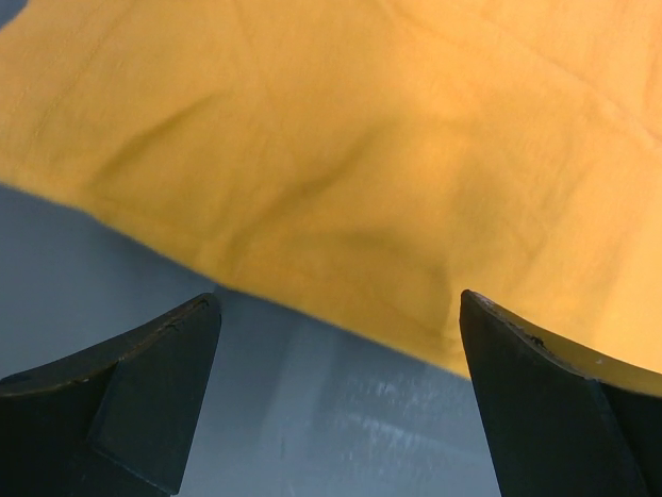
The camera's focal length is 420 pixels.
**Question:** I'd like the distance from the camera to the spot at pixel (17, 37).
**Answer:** 138 mm.

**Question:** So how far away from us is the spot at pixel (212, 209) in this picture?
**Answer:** 149 mm.

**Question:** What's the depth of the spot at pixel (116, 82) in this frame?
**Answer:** 142 mm.

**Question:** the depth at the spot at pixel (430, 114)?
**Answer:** 155 mm.

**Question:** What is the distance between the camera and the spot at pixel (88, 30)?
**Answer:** 140 mm.

